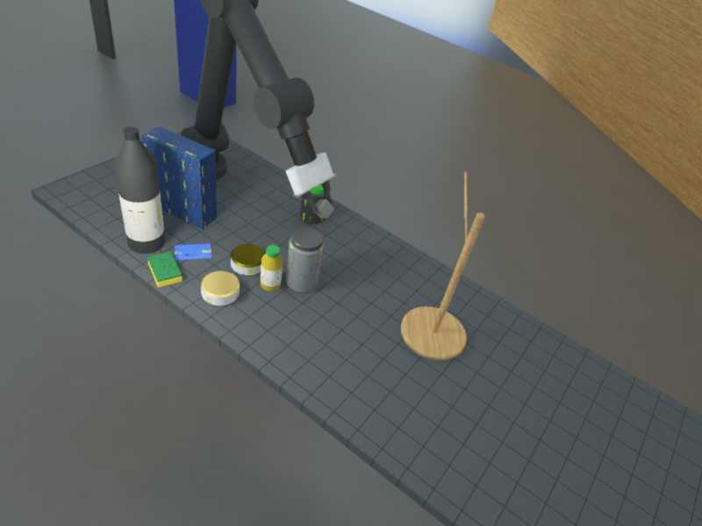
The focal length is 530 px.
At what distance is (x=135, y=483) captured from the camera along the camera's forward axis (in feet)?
5.935

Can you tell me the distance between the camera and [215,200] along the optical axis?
138.3cm

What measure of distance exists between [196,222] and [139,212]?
191mm

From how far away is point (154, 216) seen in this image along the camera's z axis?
4.044 ft

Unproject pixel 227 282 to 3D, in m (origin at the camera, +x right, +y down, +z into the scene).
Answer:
(-0.282, 0.045, 1.215)

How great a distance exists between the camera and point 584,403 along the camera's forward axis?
116.3 cm

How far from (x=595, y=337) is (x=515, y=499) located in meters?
1.922

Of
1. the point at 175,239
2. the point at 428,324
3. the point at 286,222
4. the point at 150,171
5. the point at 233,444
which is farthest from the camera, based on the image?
the point at 233,444

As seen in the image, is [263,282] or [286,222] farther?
[286,222]

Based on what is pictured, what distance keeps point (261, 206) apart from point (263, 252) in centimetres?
23.2

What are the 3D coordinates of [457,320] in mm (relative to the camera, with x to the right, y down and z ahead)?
(255, 137, 1268)

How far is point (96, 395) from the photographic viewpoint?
6.631 feet

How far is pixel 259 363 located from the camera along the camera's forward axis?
1.110 m

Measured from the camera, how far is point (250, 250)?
130.5 centimetres

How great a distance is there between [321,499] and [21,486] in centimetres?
99.2

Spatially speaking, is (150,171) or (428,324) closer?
(150,171)

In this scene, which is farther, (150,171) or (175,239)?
(175,239)

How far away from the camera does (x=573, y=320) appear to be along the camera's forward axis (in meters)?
2.727

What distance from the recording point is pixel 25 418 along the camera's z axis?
1.914m

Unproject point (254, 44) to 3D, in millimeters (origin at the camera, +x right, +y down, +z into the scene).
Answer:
(-206, -470, 1140)

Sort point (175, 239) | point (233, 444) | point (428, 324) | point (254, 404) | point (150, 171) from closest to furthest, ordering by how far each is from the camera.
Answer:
point (150, 171), point (428, 324), point (175, 239), point (233, 444), point (254, 404)

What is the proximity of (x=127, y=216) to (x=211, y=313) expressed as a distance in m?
0.299

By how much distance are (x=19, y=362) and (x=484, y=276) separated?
86.32 inches
